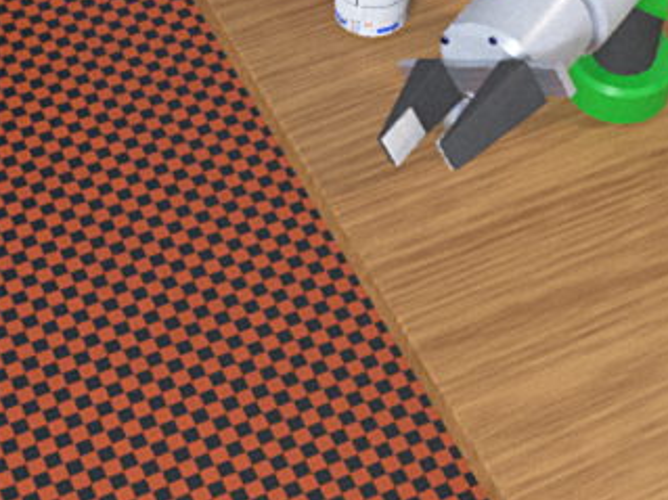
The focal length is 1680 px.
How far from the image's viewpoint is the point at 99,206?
7.164 feet

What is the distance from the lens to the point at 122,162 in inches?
87.67

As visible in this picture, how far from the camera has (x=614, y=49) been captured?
3.621 ft

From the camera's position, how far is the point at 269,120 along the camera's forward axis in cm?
116.8

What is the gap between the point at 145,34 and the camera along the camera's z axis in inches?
93.04

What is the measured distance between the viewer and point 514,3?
0.849 meters
